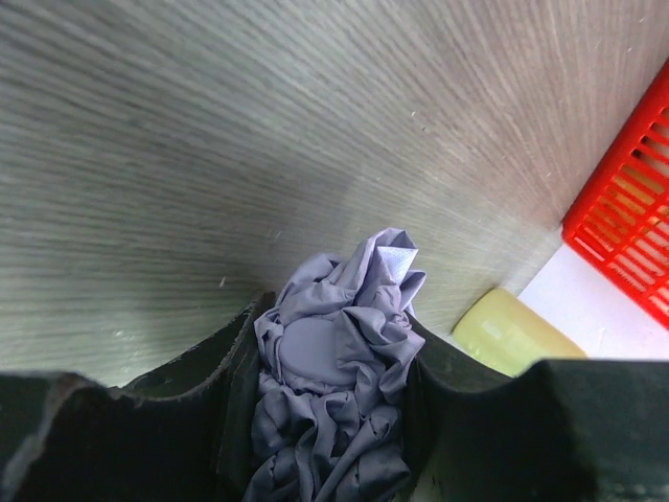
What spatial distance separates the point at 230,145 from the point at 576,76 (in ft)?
0.697

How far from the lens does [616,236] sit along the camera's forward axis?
43.4 cm

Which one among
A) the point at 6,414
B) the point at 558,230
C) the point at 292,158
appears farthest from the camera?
the point at 558,230

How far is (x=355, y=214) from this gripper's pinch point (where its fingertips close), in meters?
0.036

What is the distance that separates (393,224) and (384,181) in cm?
3.3

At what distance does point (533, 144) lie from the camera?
0.245 m

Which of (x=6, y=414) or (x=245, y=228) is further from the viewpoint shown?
(x=245, y=228)

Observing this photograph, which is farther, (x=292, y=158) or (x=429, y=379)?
(x=292, y=158)

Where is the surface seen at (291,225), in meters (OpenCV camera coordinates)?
(-0.015, -0.009, 0.135)

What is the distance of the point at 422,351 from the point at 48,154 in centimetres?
8.3

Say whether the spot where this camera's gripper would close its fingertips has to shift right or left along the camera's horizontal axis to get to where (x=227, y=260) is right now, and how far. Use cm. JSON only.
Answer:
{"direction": "left", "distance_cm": 3.0}

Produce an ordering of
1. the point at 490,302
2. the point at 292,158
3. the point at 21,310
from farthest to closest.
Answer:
1. the point at 490,302
2. the point at 292,158
3. the point at 21,310

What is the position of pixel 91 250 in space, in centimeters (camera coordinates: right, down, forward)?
(-5.5, -0.1, 9.1)

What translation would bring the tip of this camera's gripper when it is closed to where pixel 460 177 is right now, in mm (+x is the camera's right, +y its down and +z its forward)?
(65, -56, 54)

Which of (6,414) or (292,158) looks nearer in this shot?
(6,414)

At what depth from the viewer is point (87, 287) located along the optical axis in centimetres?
9.6

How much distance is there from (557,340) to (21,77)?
0.459 m

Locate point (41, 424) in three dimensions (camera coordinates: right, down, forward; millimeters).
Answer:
(-24, 14, 33)

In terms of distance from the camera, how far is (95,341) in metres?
0.109

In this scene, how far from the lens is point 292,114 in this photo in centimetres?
10.6

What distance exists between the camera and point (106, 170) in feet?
0.270

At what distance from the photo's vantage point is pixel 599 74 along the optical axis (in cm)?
24.5

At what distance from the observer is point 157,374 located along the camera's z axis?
0.077 metres

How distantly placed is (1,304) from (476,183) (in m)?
0.206

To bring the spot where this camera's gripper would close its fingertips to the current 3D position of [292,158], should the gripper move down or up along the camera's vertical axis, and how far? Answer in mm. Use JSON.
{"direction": "up", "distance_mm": 45}

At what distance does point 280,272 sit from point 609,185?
0.411 m

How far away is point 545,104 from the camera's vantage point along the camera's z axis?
0.710ft
